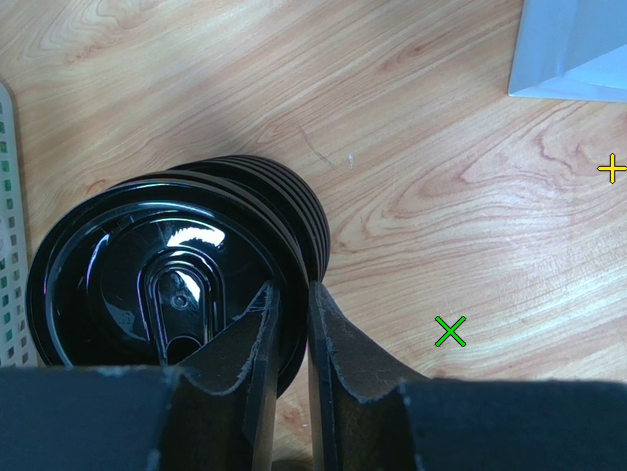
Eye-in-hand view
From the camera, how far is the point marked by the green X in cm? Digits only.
23.8
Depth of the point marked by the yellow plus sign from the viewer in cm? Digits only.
21.4
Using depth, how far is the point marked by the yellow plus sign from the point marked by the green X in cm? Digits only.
11.5
